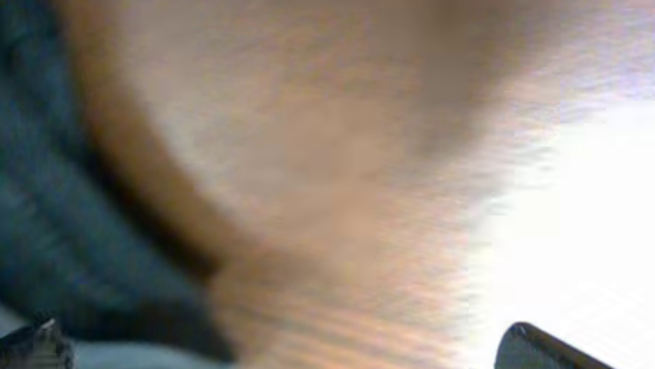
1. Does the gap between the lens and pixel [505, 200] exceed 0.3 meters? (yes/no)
No
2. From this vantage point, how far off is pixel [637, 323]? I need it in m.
0.132 meters
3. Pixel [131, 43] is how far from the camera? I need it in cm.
12.6 centimeters
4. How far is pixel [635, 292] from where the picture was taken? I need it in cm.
12.7 centimeters
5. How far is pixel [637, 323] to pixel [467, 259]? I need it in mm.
45 millimeters
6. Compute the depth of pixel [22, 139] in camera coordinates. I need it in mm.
141 millimeters
